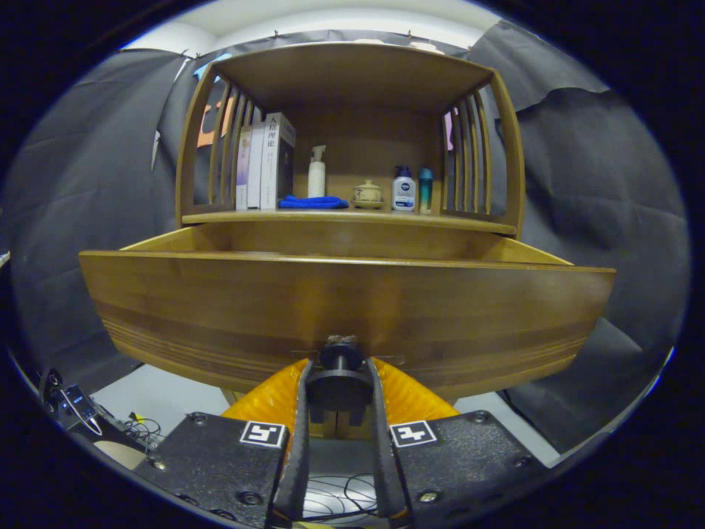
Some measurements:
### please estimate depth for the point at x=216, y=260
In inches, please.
Roughly 4.9 in from the viewpoint.

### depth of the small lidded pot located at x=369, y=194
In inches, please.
21.8 in or so.

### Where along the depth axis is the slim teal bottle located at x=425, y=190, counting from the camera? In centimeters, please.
60.8 cm or so.

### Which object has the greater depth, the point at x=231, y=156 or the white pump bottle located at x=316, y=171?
It's the white pump bottle located at x=316, y=171.

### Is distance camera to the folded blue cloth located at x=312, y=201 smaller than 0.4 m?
no

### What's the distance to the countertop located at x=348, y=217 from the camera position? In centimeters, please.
30.1 cm from the camera.

